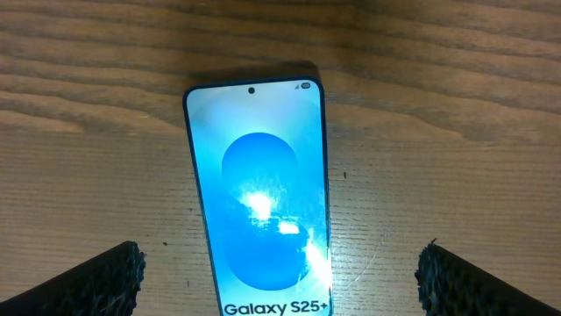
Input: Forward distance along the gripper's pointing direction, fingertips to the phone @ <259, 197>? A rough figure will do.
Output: ~7 centimetres
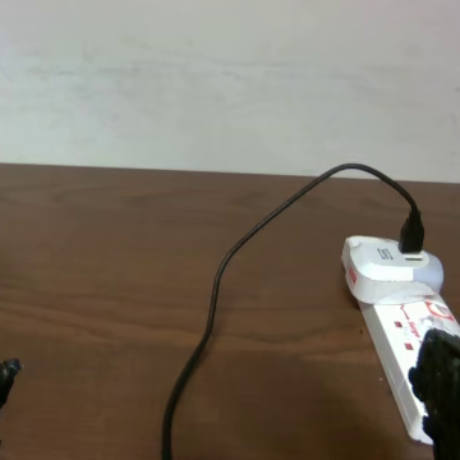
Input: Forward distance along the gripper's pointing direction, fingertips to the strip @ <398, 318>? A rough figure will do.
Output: ~19 centimetres
